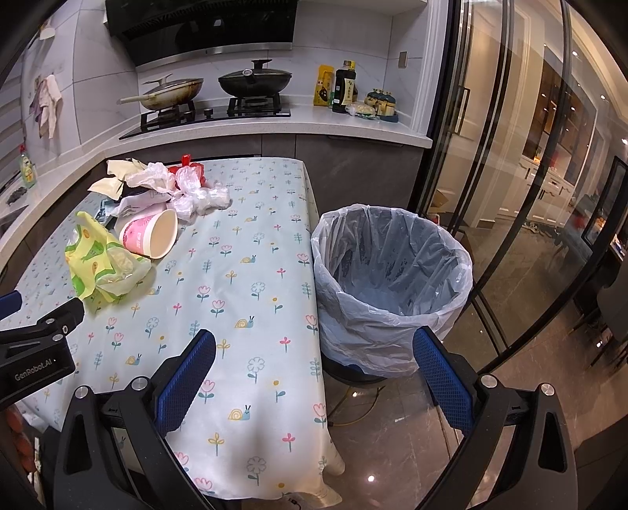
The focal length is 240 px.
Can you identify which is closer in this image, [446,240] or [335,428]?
[446,240]

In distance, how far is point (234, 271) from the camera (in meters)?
0.300

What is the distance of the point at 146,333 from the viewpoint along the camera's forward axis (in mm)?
220

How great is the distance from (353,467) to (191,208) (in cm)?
95.1

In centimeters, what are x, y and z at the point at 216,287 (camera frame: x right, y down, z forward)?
(-12.0, 2.8, 27.8)

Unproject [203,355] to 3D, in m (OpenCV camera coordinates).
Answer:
(-0.050, 0.041, 0.095)

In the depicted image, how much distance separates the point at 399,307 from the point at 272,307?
385 millimetres

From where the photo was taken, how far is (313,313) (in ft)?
0.875

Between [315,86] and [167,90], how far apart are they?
0.770m

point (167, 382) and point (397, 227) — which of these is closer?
point (167, 382)

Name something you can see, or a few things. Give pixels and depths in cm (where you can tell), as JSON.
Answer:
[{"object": "trash bin", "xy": [389, 283], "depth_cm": 54.8}, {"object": "bag", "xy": [102, 263]}, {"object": "cup", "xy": [151, 235], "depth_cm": 28.0}]

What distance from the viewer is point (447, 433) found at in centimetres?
72.2

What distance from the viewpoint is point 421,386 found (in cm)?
89.7

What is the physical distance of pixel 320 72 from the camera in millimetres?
982

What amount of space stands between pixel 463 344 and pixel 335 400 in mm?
531

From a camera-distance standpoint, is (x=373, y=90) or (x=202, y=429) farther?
(x=373, y=90)

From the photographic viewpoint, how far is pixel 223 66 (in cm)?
90.3

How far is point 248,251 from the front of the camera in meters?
0.329
